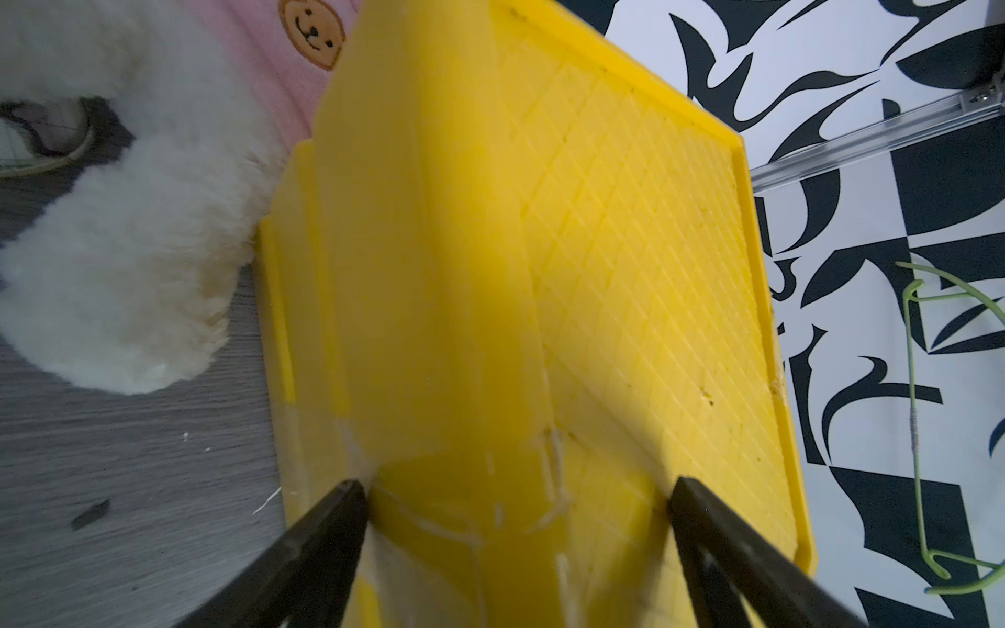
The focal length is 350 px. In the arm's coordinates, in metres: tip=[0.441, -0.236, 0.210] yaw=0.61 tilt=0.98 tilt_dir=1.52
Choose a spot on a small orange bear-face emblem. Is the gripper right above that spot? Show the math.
Small orange bear-face emblem: at (312, 22)
Spot straight below the gripper: (512, 500)
Offset right in the image ≈ -0.051 m
Offset up in the image ≈ 0.197 m
Image right, in the arm's axes = (cos(yaw), sin(yaw)) = (cos(0.61), sin(0.61)) = (0.820, 0.573)
Image up, in the arm's axes = (-sin(yaw), cos(yaw)) = (-0.573, 0.820)
Move = offset right * image right + offset up * image up = -0.051 * (0.820, 0.573) + 0.197 * (-0.573, 0.820) = (-0.155, 0.132) m
Target = tip + move = (0.441, -0.236) + (-0.155, 0.132) = (0.286, -0.104) m
Distance to move = sqrt((-0.155)^2 + 0.132^2) = 0.204 m
Lined up (within 0.02 m)? 0.204 >= 0.02, so no
